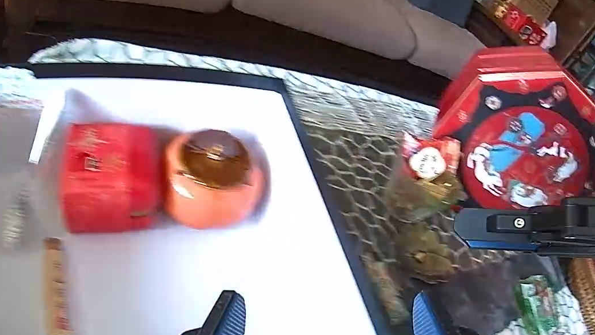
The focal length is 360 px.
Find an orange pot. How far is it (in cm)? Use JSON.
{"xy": [215, 182], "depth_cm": 25.5}
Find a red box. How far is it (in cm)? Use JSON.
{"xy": [110, 190], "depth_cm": 21.2}
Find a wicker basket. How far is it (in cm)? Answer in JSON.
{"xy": [587, 285], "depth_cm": 48.6}
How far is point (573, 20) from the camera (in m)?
1.68
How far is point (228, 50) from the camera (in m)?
0.87
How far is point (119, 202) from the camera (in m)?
0.22
